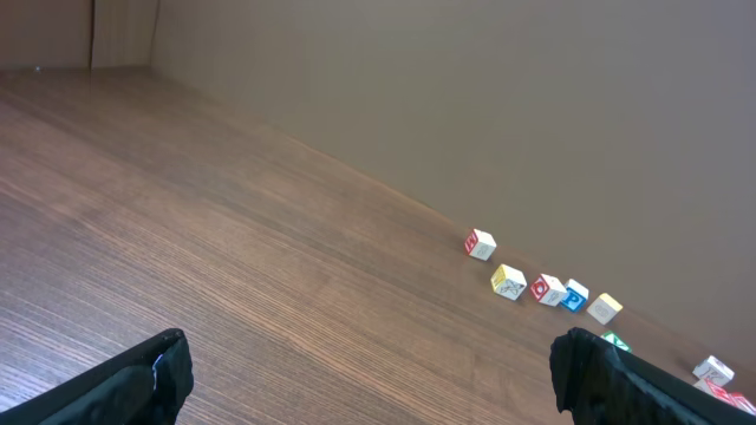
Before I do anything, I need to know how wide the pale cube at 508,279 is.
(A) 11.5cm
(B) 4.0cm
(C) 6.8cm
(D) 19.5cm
B
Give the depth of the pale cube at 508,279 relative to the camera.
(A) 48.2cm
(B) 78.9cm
A
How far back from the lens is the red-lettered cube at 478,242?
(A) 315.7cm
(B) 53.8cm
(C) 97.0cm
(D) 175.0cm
B
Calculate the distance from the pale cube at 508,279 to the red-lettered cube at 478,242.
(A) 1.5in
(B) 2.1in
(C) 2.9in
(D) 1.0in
C
